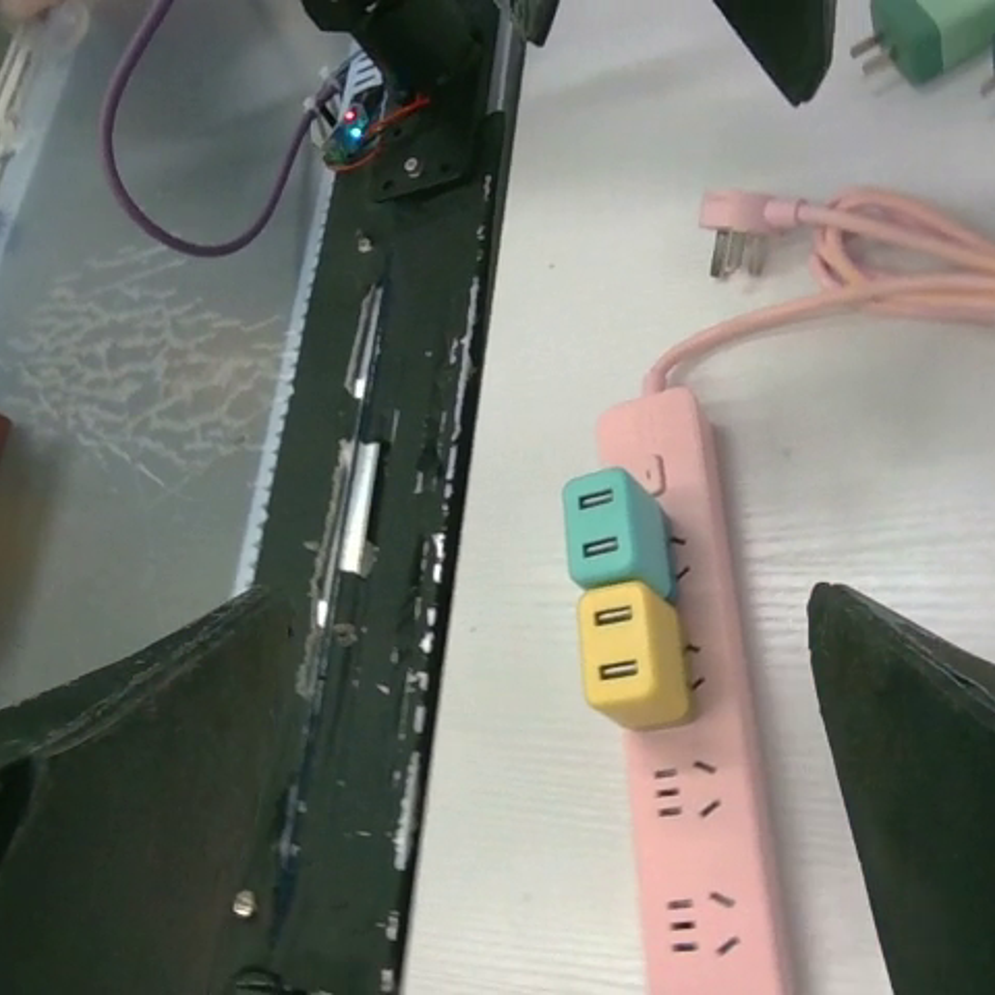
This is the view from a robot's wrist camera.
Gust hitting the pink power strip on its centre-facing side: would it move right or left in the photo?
right
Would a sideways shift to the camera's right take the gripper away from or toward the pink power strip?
toward
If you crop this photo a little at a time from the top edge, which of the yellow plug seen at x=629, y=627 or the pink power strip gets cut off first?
the yellow plug
